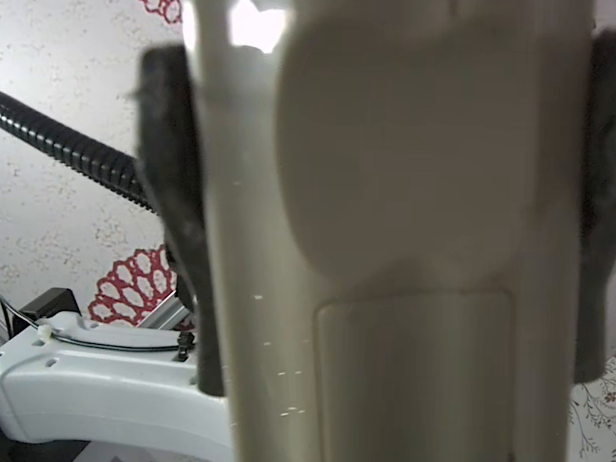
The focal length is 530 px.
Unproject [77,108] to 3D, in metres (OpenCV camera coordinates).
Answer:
(-0.260, -0.131, 0.658)

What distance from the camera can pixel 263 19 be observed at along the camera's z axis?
0.060m

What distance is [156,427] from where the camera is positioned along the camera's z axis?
0.312m

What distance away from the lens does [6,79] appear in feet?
2.163

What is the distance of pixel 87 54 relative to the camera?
0.645 meters

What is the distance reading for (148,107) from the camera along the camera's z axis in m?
0.067

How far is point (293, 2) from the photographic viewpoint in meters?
0.058

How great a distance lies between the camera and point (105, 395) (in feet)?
1.046

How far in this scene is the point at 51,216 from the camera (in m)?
0.685

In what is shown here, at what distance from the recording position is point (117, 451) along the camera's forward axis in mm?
382

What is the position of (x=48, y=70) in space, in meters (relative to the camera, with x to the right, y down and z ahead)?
(-0.288, -0.169, 0.653)
